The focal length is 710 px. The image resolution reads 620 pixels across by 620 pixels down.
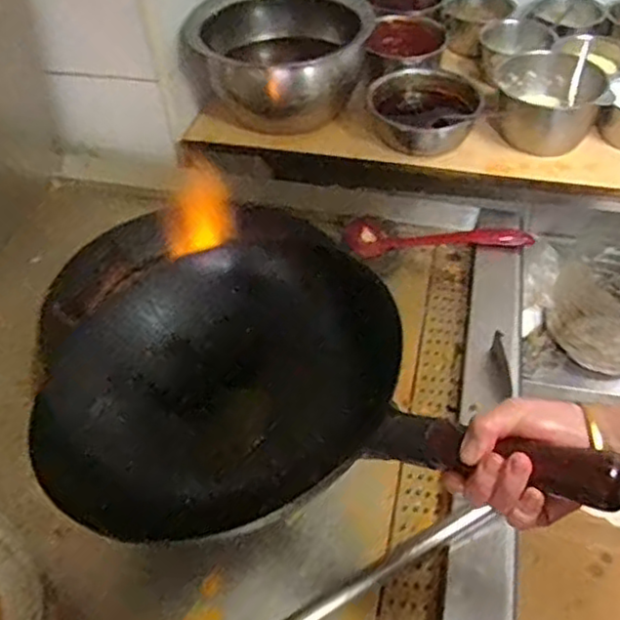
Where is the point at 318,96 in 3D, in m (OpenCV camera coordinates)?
(0.017, -0.333, 1.095)

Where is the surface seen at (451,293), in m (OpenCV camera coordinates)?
(0.205, -0.025, 1.002)

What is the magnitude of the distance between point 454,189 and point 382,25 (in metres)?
0.347

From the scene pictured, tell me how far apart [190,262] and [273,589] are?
34.7 cm

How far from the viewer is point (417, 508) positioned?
77.6cm

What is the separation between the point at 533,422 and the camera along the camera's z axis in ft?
1.509

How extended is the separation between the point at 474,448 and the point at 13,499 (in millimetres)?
589

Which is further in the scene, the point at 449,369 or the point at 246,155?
the point at 246,155

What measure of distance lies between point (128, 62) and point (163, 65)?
0.053m

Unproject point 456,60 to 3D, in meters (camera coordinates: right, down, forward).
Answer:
(0.272, -0.462, 1.272)

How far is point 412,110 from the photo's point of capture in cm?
113.1

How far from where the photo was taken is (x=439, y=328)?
95.6cm

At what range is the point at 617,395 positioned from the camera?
4.974 ft

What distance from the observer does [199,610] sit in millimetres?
712

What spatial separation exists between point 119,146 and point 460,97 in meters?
0.559

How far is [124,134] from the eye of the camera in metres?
1.172

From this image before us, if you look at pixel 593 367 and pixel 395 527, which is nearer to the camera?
pixel 395 527

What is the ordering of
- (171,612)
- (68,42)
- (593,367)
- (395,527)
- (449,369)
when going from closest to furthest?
(171,612) < (395,527) < (449,369) < (68,42) < (593,367)

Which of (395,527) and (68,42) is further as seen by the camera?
(68,42)

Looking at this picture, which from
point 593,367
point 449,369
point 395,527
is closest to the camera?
point 395,527

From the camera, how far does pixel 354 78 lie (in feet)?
3.578

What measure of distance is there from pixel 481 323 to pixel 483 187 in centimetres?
28.6

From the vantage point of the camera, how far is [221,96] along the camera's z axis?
43.87 inches
